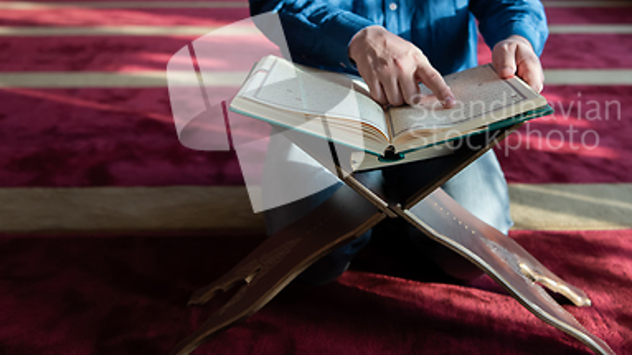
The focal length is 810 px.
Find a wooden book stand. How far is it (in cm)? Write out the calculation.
Pixel: (362, 220)
Edge pixels: (190, 299), (580, 289)
Size in pixels = √((580 − 190)² + (299 − 289)²) = 390 px
Physical size ≈ 41.8 cm
Distance = focal length × physical size ÷ size in pixels = 810 × 41.8 ÷ 390 = 86.8 cm
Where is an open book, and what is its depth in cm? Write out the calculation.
Pixel: (378, 123)
Edge pixels: (233, 99), (550, 113)
Size in pixels = √((550 − 233)² + (113 − 99)²) = 317 px
Physical size ≈ 28.7 cm
Distance = focal length × physical size ÷ size in pixels = 810 × 28.7 ÷ 317 = 73.3 cm
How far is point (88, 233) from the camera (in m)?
1.14
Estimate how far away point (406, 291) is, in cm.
100.5
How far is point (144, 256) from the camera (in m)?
1.08
